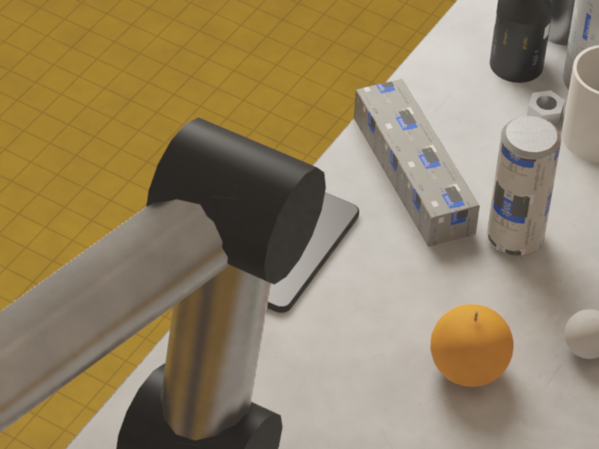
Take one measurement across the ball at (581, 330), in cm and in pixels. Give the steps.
Physical size ~ 4.0 cm
Endpoints: (581, 310), (581, 357)
Size in pixels = 357 - 310 = 47 px
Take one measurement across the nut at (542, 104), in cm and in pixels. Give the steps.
Physical size ~ 3.3 cm
Endpoints: (530, 100), (562, 111)
Size in pixels = sqrt((562 - 530)**2 + (111 - 100)**2) = 34 px
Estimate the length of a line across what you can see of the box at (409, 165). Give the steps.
Physical size ~ 6.0 cm
Endpoints: (388, 178), (443, 146)
Size in pixels = sqrt((443 - 388)**2 + (178 - 146)**2) = 64 px
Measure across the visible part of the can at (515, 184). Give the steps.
Physical size ~ 5.2 cm
Endpoints: (494, 181), (552, 190)
Size in pixels = sqrt((552 - 494)**2 + (190 - 181)**2) = 59 px
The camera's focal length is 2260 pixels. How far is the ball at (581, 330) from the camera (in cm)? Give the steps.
Depth = focal length * physical size / size in pixels = 2260 * 4.0 / 47 = 192.3 cm
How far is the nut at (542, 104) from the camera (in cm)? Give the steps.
Depth = focal length * physical size / size in pixels = 2260 * 3.3 / 34 = 219.4 cm
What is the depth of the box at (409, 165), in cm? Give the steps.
Depth = focal length * physical size / size in pixels = 2260 * 6.0 / 64 = 211.9 cm
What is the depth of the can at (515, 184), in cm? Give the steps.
Depth = focal length * physical size / size in pixels = 2260 * 5.2 / 59 = 199.2 cm
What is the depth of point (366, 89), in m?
2.152
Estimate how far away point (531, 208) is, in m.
2.014
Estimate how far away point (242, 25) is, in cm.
367.4
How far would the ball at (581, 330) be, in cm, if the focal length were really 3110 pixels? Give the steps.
Depth = focal length * physical size / size in pixels = 3110 * 4.0 / 47 = 264.7 cm
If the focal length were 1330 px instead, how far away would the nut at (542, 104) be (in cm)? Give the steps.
Depth = focal length * physical size / size in pixels = 1330 * 3.3 / 34 = 129.1 cm
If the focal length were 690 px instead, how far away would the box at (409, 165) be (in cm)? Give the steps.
Depth = focal length * physical size / size in pixels = 690 * 6.0 / 64 = 64.7 cm
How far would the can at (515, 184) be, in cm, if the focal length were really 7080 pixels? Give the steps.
Depth = focal length * physical size / size in pixels = 7080 * 5.2 / 59 = 624.0 cm
